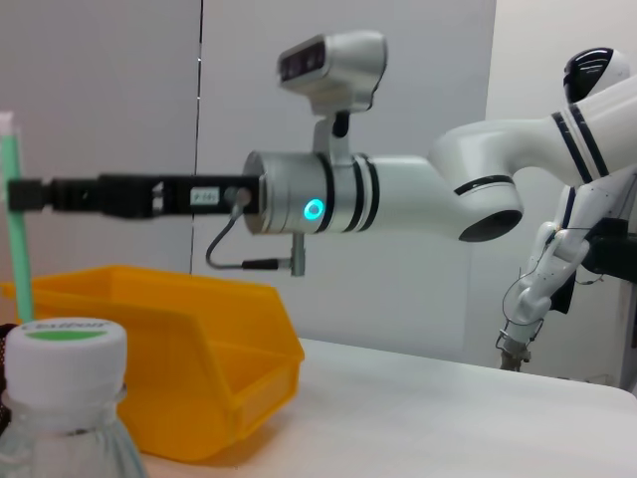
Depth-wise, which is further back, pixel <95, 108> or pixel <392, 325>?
pixel <392, 325>

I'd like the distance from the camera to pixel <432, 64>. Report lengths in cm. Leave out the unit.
79.1

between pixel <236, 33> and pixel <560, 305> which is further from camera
pixel <560, 305>

